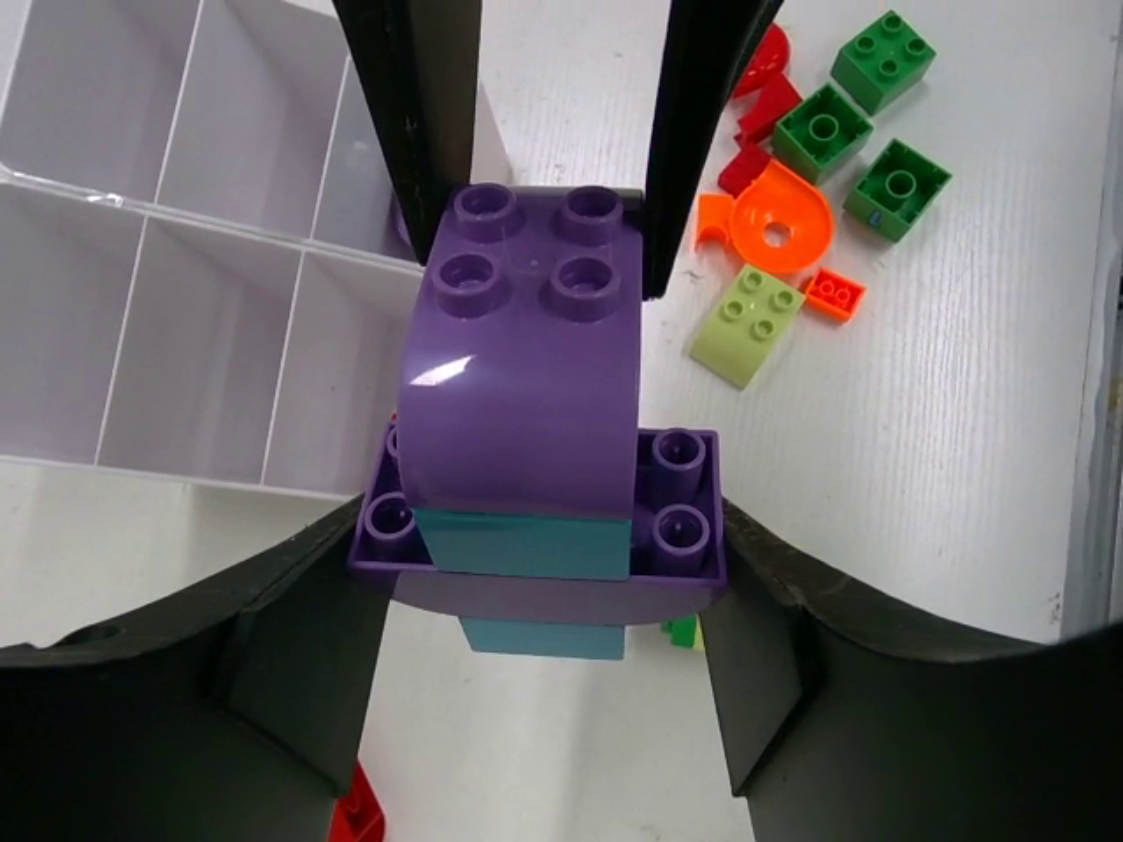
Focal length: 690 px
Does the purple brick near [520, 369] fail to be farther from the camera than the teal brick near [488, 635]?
yes
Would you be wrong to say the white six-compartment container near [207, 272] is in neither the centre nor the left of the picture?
yes
